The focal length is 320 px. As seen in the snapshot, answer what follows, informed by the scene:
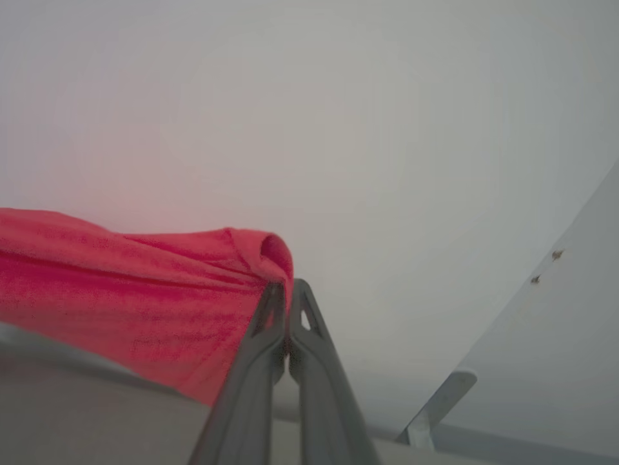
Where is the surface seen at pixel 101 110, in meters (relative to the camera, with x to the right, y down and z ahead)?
(-0.170, -0.100, 0.245)

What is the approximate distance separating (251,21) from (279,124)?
79mm

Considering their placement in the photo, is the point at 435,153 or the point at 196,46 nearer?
the point at 196,46

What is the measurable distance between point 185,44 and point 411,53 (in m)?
0.177

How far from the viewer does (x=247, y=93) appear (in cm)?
24.9

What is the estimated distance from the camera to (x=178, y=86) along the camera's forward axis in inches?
9.40

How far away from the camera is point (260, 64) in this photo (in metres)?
0.236

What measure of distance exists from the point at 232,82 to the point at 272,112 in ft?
0.129

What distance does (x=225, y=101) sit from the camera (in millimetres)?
253

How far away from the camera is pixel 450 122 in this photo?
314 mm

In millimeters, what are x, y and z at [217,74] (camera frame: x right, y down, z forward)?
(-70, -120, 237)

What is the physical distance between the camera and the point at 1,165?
0.911 ft

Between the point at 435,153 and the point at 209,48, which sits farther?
the point at 435,153

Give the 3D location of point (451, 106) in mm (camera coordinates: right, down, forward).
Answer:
(131, -116, 305)

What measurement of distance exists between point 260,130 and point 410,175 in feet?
0.539

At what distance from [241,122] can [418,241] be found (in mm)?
245

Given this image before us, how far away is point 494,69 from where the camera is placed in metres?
0.291

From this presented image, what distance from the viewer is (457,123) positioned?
12.42 inches

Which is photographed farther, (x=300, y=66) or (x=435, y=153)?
(x=435, y=153)

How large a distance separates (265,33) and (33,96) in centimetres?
19.2

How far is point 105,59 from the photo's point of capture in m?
0.219
